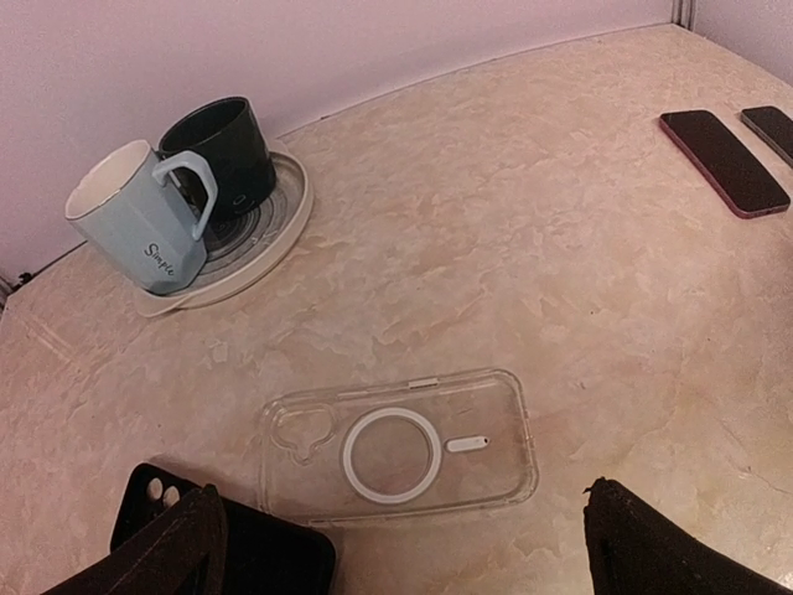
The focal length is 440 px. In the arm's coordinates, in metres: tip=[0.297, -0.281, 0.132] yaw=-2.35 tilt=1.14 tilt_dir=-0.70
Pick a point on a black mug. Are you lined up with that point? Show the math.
Black mug: pixel (216, 139)
Going straight down, the gripper lands at: (449, 557)
Offset right in the image ≈ -0.150 m
Offset up in the image ≈ 0.277 m
Image right, in the arm's axes = (cos(yaw), sin(yaw)) = (cos(-2.35), sin(-2.35)) = (-0.703, -0.711)
Image up, in the arm's axes = (-sin(yaw), cos(yaw)) = (0.711, -0.703)
Move = offset right × image right + offset up × image up = -0.150 × (-0.703, -0.711) + 0.277 × (0.711, -0.703) = (0.302, -0.088) m
New position = tip + move = (0.297, -0.281) + (0.302, -0.088) = (0.599, -0.369) m
Length of the move = √(0.302² + (-0.088)²) = 0.315 m
Lined up (within 0.02 m)? 0.315 ≥ 0.02, so no
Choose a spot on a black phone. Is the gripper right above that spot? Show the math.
Black phone: pixel (745, 185)
Going straight down, the gripper lands at: (449, 557)
Offset right in the image ≈ 0.282 m
Offset up in the image ≈ 0.228 m
Image right, in the arm's axes = (cos(yaw), sin(yaw)) = (cos(-2.35), sin(-2.35)) = (-0.703, -0.711)
Image up, in the arm's axes = (-sin(yaw), cos(yaw)) = (0.711, -0.703)
Move = offset right × image right + offset up × image up = 0.282 × (-0.703, -0.711) + 0.228 × (0.711, -0.703) = (-0.036, -0.361) m
New position = tip + move = (0.297, -0.281) + (-0.036, -0.361) = (0.261, -0.642) m
Length of the move = √((-0.036)² + (-0.361)²) = 0.363 m
Lined up (within 0.02 m)? 0.363 ≥ 0.02, so no
